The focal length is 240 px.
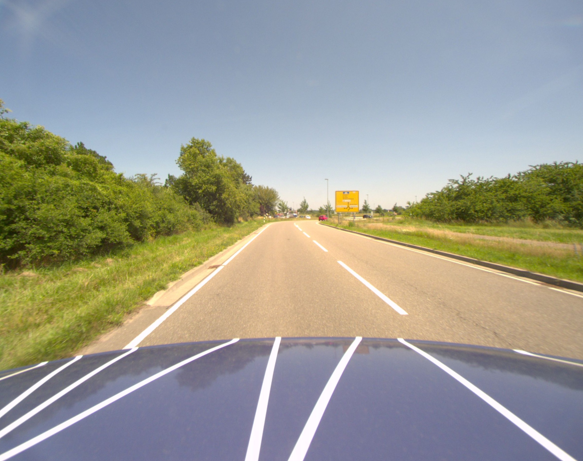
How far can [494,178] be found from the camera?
113ft

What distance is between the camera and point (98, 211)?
774 centimetres

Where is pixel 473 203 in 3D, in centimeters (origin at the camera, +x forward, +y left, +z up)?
(3165, -2299, 353)

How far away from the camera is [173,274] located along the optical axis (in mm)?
5853

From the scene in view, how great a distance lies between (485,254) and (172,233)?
52.5ft

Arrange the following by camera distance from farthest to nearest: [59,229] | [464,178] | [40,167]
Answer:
[464,178] > [40,167] > [59,229]

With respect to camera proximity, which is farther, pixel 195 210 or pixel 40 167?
pixel 195 210

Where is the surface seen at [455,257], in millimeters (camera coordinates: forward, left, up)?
(8826, -5722, -944)

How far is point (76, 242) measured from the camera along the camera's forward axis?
6732 mm

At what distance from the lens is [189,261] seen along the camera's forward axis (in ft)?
25.4

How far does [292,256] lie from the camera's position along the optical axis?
950 centimetres

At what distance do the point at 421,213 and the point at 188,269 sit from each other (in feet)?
125

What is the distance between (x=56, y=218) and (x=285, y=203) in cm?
6410

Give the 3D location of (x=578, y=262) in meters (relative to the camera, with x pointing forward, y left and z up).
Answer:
(6.93, -7.69, -0.84)

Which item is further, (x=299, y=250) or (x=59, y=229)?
(x=299, y=250)

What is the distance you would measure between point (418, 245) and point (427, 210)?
27.8 metres

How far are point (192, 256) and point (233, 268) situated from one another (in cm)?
254

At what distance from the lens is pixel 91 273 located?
6.65 metres

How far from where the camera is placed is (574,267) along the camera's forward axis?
6.66m

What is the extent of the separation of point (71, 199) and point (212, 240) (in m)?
7.28

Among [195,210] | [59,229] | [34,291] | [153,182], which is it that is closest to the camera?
[34,291]

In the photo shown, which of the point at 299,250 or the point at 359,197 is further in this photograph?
the point at 359,197

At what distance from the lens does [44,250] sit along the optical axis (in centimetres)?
585
